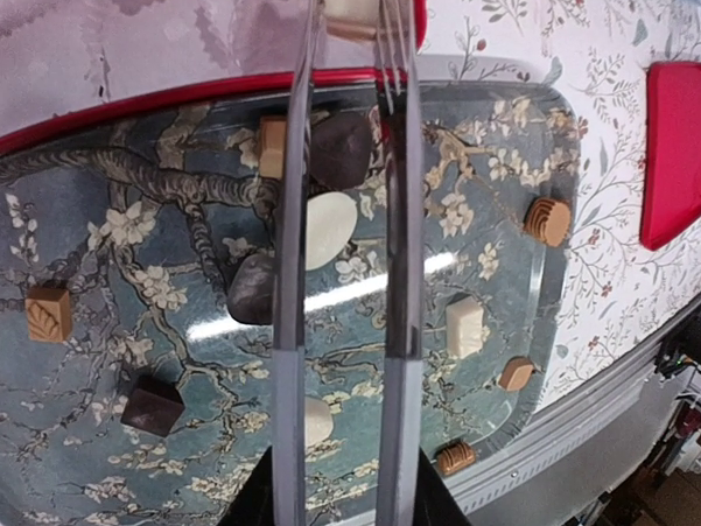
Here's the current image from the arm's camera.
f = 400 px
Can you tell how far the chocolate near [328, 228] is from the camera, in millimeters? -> 174 millimeters
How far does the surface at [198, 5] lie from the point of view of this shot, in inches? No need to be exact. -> 5 inches
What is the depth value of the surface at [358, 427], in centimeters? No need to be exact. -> 25 centimeters
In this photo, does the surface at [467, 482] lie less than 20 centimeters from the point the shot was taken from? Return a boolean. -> False
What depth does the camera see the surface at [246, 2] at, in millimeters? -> 143 millimeters
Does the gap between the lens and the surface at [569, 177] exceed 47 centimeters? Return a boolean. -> False
